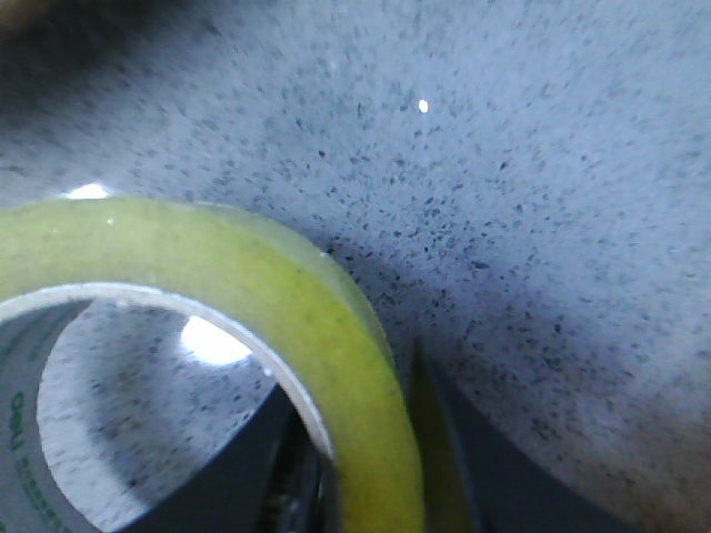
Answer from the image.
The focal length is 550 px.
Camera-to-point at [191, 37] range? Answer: 196 mm
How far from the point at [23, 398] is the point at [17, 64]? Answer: 124 mm
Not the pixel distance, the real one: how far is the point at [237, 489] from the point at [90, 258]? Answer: 46 mm
